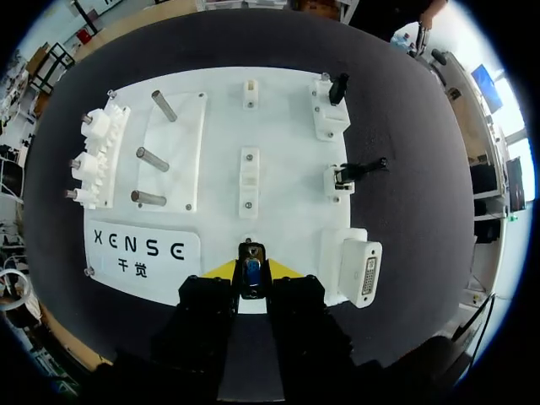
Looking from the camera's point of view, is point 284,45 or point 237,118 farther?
point 284,45

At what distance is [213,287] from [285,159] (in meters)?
0.119

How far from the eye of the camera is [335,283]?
0.388 feet

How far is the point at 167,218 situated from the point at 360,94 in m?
0.264

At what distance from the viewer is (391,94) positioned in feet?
0.604

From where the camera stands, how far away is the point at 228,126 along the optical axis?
6.10 inches

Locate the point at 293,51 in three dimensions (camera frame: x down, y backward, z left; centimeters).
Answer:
(-19.9, -18.0, -4.5)

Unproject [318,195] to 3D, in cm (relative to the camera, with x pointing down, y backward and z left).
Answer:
(-0.2, -15.3, -5.2)

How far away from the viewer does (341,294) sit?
0.381 feet

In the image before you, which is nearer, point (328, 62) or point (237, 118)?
point (237, 118)

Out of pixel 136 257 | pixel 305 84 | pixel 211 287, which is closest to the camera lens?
pixel 211 287

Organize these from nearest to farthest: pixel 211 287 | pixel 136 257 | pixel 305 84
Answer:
pixel 211 287 < pixel 136 257 < pixel 305 84

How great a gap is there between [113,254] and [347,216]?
0.239m

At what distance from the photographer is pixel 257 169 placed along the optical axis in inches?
5.90

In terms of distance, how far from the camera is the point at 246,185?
14.6 cm

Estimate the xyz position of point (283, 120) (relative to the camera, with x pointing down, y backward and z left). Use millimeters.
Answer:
(-73, -158, -23)

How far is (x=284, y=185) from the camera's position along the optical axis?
0.499 ft

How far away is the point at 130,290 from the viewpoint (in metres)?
0.131

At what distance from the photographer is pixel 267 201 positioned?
15.0 centimetres

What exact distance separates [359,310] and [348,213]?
0.386 feet

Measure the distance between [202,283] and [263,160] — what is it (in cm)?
11.1

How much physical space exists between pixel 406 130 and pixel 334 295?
0.238 meters

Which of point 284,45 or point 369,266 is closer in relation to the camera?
point 369,266
